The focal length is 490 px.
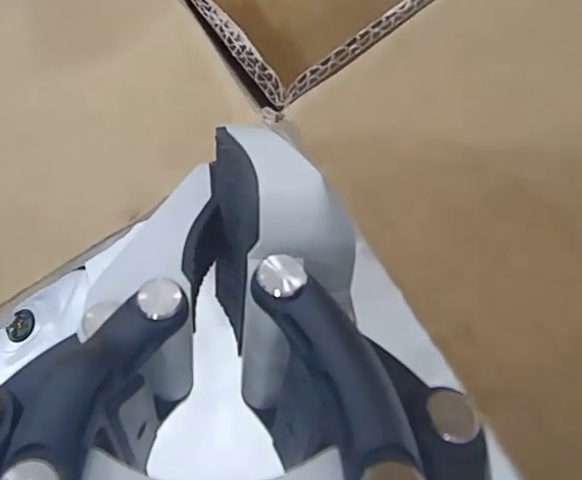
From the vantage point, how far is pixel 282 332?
83 millimetres

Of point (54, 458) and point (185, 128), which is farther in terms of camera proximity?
point (185, 128)

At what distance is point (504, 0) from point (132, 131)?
103mm

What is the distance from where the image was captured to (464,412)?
77mm

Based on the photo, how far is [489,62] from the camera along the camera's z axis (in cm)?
11.2

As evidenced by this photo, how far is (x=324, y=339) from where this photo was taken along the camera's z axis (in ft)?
0.25

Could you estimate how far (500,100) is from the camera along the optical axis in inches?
4.33

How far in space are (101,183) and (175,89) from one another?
34 mm

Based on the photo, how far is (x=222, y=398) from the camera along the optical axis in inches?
11.24

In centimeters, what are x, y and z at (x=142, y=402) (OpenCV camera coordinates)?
(-2.4, 2.6, 8.2)

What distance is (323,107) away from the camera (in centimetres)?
12.5

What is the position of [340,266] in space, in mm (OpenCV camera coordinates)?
(8, 5, 92)

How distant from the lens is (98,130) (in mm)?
140

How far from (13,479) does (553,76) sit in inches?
4.66

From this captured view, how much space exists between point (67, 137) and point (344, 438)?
117mm

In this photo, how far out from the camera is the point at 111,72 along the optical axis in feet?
0.47

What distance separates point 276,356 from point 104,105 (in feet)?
0.32

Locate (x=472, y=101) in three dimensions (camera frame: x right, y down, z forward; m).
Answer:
(0.041, -0.030, 0.112)

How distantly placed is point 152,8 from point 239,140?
79 millimetres
